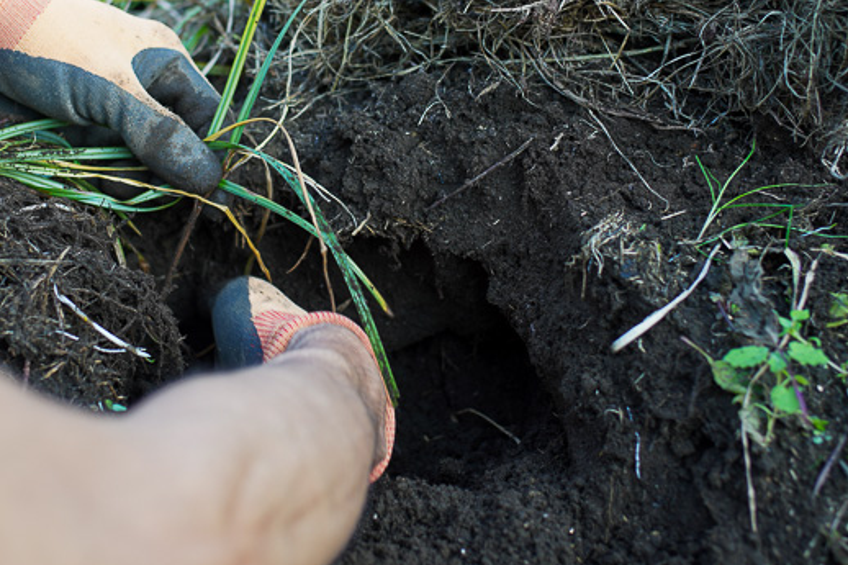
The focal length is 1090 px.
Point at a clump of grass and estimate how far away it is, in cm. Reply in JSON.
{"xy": [123, 174], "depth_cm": 58.4}
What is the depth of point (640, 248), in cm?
48.6
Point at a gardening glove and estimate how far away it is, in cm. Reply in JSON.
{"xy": [79, 69], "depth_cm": 56.2}
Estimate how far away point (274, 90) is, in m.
0.62
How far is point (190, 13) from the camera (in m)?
0.68
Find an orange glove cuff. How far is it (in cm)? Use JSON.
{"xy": [323, 318], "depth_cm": 52.1}
